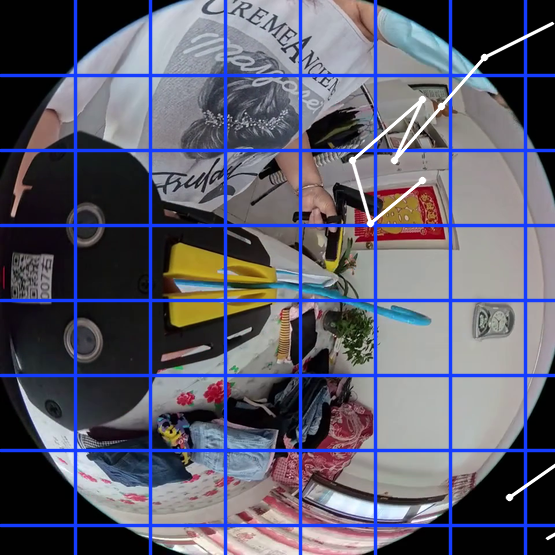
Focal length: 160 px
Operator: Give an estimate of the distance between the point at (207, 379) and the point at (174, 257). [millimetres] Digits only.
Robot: 741
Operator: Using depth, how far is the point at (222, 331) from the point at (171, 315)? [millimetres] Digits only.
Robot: 27
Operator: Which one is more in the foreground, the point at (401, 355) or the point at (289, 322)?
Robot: point at (289, 322)
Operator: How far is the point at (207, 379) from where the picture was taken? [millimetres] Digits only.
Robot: 595
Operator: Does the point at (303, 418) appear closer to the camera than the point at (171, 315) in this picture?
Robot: no
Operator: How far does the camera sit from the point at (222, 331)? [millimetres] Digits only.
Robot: 76
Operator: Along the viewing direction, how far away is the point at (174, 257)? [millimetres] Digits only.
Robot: 58
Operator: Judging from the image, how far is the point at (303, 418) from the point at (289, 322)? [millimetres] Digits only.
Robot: 550
